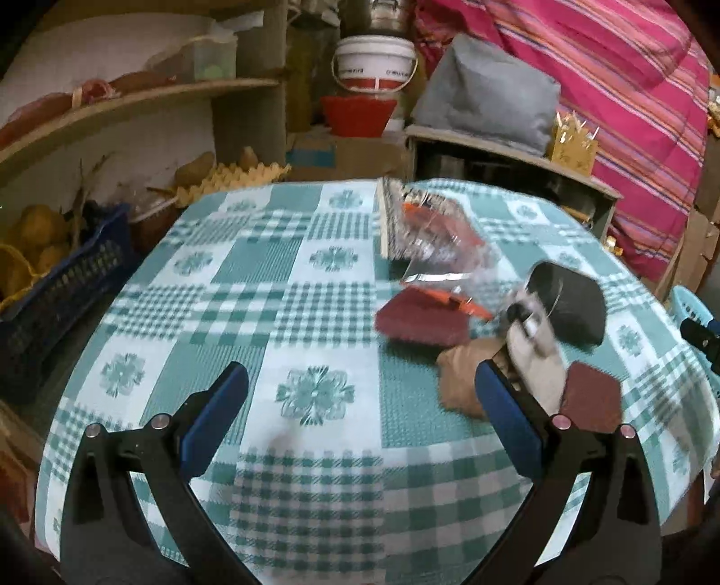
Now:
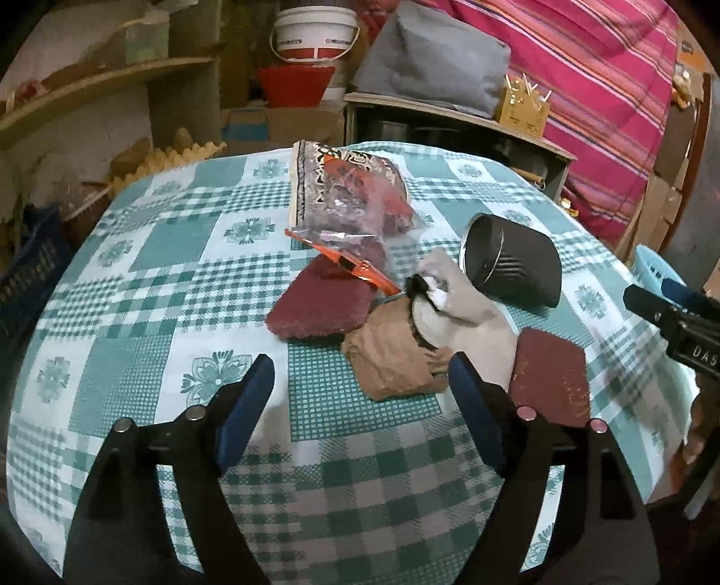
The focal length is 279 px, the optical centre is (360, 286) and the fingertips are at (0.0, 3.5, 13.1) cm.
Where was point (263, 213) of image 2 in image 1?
[345, 242]
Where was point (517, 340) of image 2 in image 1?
[567, 372]
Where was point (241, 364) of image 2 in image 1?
[337, 380]
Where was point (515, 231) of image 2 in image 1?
[570, 277]
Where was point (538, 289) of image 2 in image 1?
[586, 328]
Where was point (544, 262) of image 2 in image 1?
[592, 304]
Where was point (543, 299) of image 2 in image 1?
[590, 336]
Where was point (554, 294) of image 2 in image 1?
[599, 333]
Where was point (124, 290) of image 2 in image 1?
[208, 301]
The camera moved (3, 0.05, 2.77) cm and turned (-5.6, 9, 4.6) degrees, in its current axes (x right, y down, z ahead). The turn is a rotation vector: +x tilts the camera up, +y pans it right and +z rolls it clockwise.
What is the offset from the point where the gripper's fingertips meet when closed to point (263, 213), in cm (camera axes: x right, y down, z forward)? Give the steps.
Same point in image 1: (345, 242)
Lens distortion: too large to triangulate
Estimated depth: about 26.4 cm
Right of the camera: about -9.8 cm
Down from the camera: about -7.5 cm
From the fingertips = (right, down, depth) - fingertips = (-9.8, -7.5, 26.4) - (0.0, 3.5, 13.1) = (-9.8, -11.0, 13.3) cm
Would closing now pinch that exact spot? no
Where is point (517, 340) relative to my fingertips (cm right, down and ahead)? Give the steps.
Same point in image 1: (567, 372)
Lens distortion: too large to triangulate
Estimated depth: about 15.9 cm
Right of the camera: about 10.3 cm
Down from the camera: about 3.6 cm
From the fingertips = (right, down, depth) - fingertips = (10.3, 3.6, 15.9) - (0.0, 3.5, 13.1) = (10.3, 0.1, 2.8) cm
Would closing now pinch that exact spot? no
